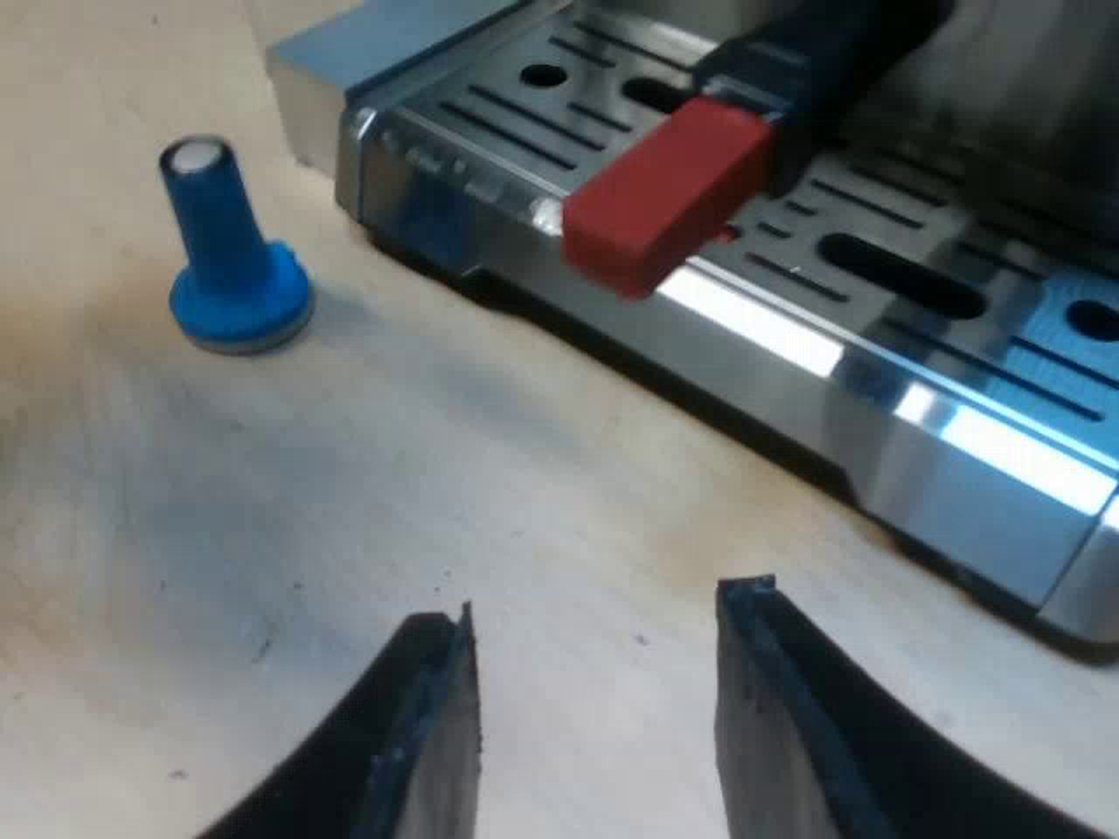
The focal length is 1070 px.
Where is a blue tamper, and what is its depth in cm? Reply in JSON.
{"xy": [236, 263], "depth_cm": 38.3}
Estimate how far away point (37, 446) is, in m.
0.368
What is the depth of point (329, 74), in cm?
43.2
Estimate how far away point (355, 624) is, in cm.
31.9
